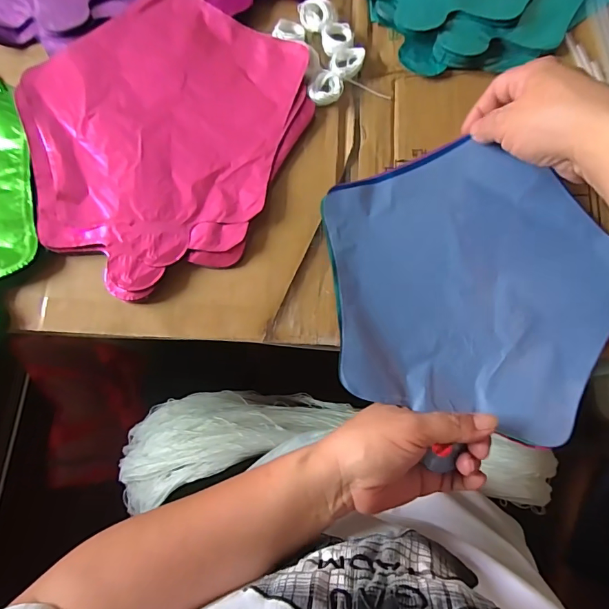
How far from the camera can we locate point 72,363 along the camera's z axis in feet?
2.373

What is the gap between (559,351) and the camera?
0.295m

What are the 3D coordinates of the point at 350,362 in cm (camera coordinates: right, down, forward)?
(3.3, 4.1, 29.2)

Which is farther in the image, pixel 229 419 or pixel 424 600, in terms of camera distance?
pixel 229 419

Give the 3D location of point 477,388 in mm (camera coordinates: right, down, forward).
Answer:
(125, 61, 295)

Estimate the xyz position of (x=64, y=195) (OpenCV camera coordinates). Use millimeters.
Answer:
(-195, -87, 355)

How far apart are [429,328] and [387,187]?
12.3 centimetres

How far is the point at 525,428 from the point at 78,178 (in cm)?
39.7

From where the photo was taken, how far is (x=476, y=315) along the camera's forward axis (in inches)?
12.38

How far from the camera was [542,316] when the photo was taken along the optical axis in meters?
0.307

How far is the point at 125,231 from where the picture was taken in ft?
1.115

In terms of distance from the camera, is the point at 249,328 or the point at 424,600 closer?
the point at 424,600

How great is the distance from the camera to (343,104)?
0.375 m

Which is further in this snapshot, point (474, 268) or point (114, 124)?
point (114, 124)

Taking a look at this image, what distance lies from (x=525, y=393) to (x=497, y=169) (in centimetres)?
17.6

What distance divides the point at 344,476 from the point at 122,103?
1.175 feet

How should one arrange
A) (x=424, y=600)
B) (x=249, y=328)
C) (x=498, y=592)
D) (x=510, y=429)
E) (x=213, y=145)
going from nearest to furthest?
(x=424, y=600) < (x=498, y=592) < (x=510, y=429) < (x=249, y=328) < (x=213, y=145)

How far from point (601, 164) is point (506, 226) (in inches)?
3.81

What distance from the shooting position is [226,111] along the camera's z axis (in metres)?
0.374

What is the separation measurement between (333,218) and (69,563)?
297 mm

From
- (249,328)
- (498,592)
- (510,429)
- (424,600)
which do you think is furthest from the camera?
(249,328)

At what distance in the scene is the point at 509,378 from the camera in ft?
0.965

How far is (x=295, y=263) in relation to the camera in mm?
336
